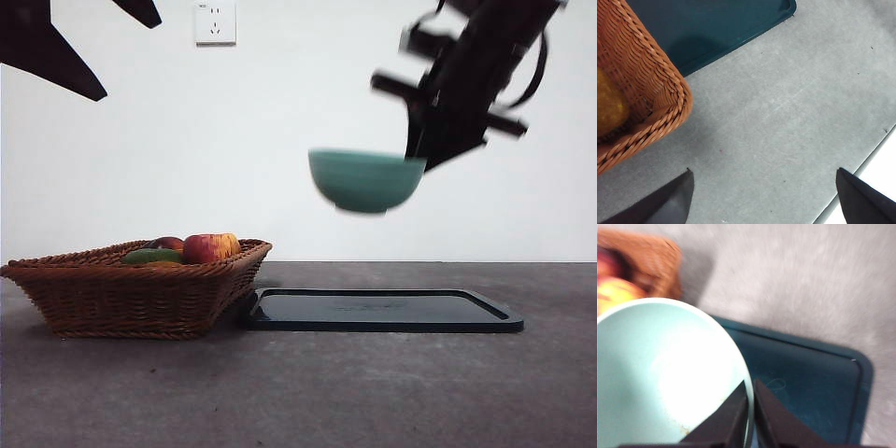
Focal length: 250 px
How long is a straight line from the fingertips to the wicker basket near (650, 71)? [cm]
20.5

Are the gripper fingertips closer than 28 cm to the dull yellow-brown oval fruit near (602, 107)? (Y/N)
Y

